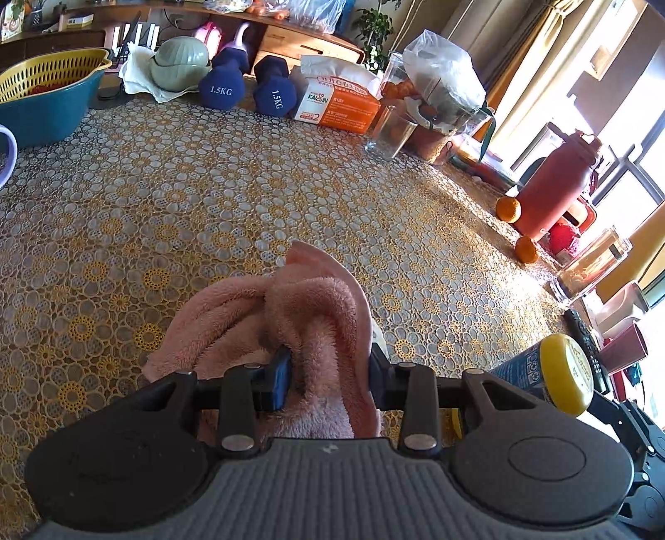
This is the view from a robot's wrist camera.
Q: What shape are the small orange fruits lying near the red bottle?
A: They are round.
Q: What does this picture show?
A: A black gripper is at a pink towel on a patterned tabletop, with various household items around the table's edges.
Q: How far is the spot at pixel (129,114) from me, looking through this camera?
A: 29.4 cm
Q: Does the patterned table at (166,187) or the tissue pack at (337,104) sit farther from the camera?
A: the tissue pack
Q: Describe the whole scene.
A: A black gripper reaches towards a fluffy pink towel on a table with a floral, lace-like covering. Around the edges are a basket, blue dumbbells, an orange and white pack, glass containers, a red bottle and a container with a yellow lid. Bright light comes in from a window on the right.
